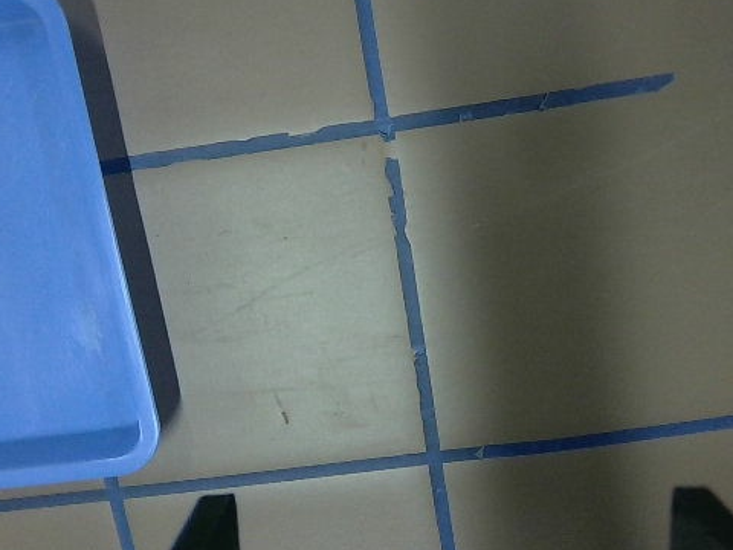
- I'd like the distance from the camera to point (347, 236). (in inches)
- Roughly 18.7 in.
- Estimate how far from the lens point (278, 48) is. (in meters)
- The depth is 0.449 m.
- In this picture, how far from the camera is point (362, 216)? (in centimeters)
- Its depth is about 47.2 cm.
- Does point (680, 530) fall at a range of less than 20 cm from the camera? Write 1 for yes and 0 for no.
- 1
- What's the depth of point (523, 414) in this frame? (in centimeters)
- Estimated at 49.8 cm.
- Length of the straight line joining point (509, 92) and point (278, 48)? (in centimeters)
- It comes to 14.9 cm.
